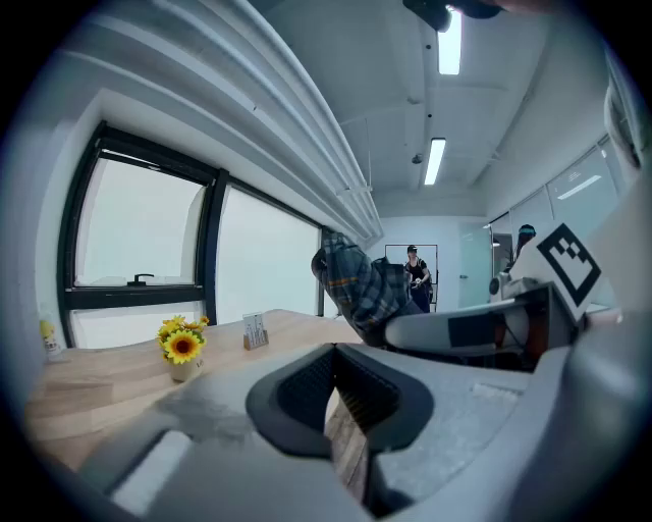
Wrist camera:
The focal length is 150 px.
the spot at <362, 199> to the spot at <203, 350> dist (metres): 2.16
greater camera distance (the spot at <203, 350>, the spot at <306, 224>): spot at <306, 224>
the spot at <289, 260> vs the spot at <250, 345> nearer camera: spot at <250, 345>
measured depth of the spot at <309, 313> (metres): 2.14
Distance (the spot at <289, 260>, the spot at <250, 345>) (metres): 1.31
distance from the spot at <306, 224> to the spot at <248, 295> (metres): 1.22
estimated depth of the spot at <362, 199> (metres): 1.97
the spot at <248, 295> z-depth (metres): 1.28
